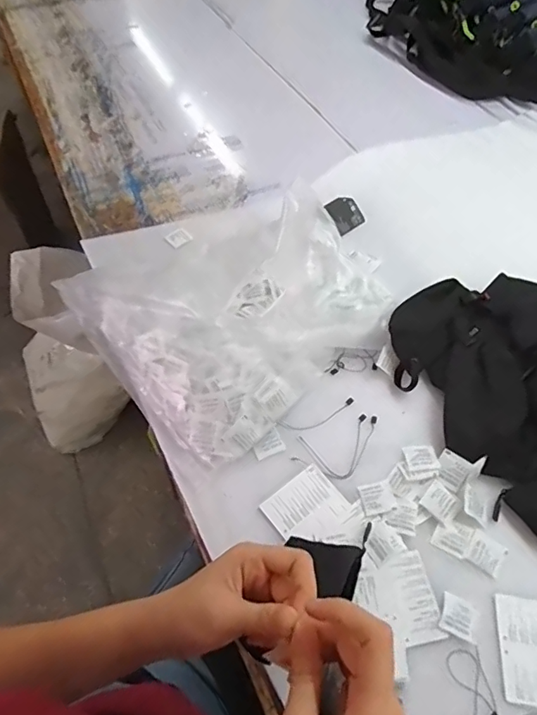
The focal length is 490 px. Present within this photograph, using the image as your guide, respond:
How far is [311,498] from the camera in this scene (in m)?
0.610

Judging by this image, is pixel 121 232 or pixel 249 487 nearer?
pixel 249 487

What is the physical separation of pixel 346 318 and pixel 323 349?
61 mm

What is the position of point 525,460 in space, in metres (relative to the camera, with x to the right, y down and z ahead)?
(0.315, 0.127, 0.606)

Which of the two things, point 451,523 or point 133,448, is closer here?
point 451,523

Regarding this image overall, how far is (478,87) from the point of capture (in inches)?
49.19

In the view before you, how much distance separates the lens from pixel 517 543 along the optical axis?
0.585 m

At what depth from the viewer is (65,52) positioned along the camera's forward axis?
140.3 cm

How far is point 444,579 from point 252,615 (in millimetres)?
329

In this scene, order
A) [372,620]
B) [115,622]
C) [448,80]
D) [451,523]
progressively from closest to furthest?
[372,620] < [115,622] < [451,523] < [448,80]

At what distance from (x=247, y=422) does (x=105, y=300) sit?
0.295m

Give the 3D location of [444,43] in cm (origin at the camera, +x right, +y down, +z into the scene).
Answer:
(45.3, -80.8, 127.3)

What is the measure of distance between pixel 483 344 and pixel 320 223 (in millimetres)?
325

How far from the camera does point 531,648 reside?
0.518 metres

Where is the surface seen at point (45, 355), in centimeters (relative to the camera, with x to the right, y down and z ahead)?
(-63.8, -0.6, 141.4)

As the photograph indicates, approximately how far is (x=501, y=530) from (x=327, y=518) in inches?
8.23

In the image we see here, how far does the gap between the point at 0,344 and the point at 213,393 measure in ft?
4.715

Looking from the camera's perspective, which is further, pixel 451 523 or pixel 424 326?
pixel 424 326

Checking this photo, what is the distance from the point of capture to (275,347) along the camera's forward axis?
0.645 m

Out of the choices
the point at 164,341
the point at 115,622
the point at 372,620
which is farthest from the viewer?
the point at 164,341

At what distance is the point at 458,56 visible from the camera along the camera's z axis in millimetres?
1259

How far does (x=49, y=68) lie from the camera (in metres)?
1.353

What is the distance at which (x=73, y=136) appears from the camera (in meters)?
1.127
